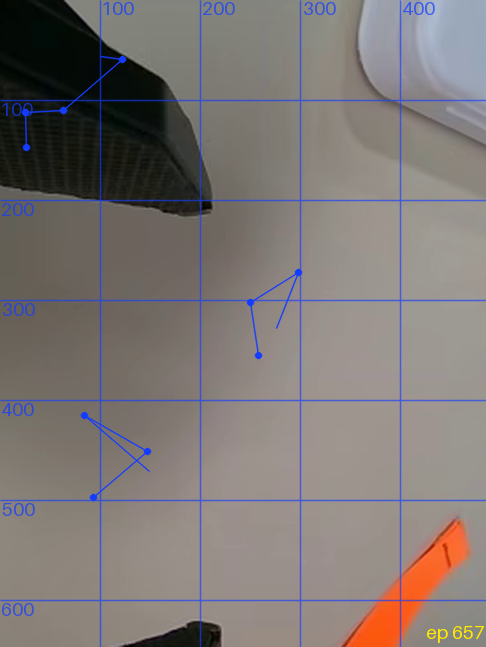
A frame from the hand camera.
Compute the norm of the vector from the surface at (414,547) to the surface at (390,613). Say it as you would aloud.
three centimetres

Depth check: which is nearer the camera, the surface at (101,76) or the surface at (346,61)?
the surface at (101,76)

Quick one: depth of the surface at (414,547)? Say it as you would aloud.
twenty-nine centimetres

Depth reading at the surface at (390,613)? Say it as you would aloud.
twenty-eight centimetres

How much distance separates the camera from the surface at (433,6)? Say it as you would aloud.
eighteen centimetres

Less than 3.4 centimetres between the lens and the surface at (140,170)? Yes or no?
no

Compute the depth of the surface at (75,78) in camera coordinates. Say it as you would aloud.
six centimetres

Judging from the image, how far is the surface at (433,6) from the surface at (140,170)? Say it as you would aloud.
thirteen centimetres

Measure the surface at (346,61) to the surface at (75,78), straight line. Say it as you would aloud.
sixteen centimetres

